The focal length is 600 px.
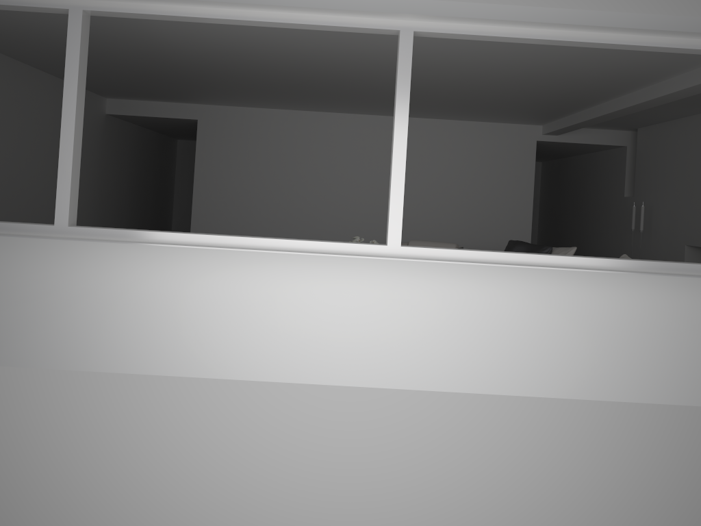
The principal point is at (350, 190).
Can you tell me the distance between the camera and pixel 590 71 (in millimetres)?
5565

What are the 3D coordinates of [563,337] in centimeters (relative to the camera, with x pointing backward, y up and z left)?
(-386, -94, -136)

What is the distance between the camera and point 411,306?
3.85 meters

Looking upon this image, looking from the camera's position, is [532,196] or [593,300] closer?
[593,300]

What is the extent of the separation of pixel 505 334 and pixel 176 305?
2104 mm

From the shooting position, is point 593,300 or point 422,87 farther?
point 422,87

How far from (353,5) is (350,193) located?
18.0ft

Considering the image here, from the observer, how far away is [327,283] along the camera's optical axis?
3847mm

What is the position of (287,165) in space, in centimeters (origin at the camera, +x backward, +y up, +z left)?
(-922, 39, 96)

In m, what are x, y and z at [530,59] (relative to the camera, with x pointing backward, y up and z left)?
(-5.25, 1.14, -1.56)

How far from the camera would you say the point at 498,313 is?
12.7 ft

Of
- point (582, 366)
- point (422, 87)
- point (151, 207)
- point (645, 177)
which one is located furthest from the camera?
point (151, 207)

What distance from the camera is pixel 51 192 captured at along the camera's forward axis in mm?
7643

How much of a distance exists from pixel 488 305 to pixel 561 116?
5192 mm

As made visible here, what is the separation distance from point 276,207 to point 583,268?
6249 mm

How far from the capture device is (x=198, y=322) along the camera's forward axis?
3832mm

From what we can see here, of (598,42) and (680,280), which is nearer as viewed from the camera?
(598,42)

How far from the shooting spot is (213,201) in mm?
9195

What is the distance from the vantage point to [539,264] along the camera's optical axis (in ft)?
11.6

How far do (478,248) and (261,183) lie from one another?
346 centimetres

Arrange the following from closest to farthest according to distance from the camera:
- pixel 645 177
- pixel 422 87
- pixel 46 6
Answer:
pixel 46 6 → pixel 422 87 → pixel 645 177

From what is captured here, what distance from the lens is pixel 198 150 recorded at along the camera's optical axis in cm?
921

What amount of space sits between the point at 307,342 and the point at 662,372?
2285 millimetres
